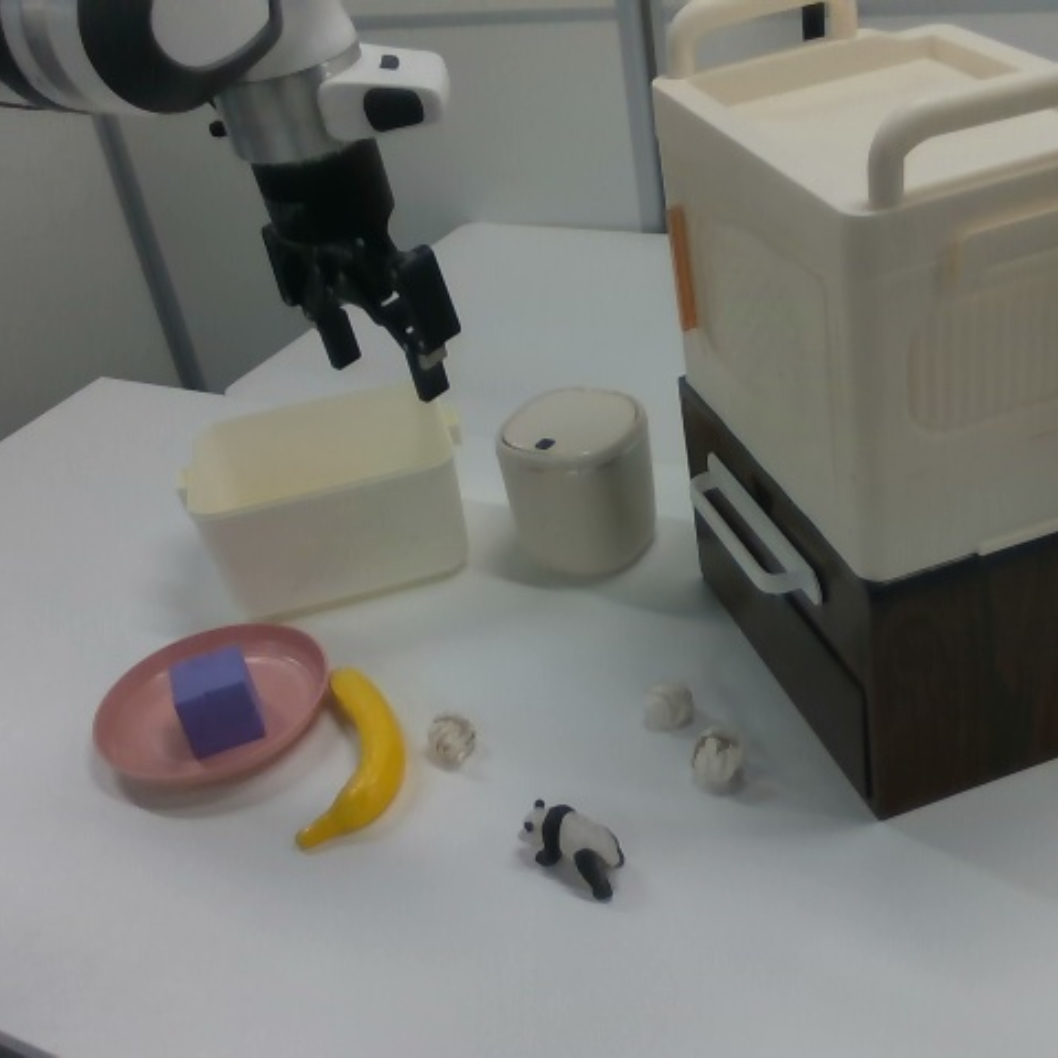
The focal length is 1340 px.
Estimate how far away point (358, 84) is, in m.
0.74
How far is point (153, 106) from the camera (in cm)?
66.4
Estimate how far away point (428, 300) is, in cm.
80.5
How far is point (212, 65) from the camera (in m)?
0.66
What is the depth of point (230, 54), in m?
0.67
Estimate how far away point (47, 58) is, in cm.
65.4
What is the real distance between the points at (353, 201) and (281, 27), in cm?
10.7
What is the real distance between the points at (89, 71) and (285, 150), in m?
0.13
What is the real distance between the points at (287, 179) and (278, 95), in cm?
5.2
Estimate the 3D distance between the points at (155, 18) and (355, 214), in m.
0.18
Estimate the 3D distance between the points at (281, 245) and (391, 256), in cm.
10.6
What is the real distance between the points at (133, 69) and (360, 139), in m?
0.18
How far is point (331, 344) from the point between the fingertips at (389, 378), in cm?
4.8
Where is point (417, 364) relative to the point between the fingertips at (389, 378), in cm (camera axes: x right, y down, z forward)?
2.7, -0.3, -5.0
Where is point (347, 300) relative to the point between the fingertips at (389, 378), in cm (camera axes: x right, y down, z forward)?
-1.9, -4.4, -4.3
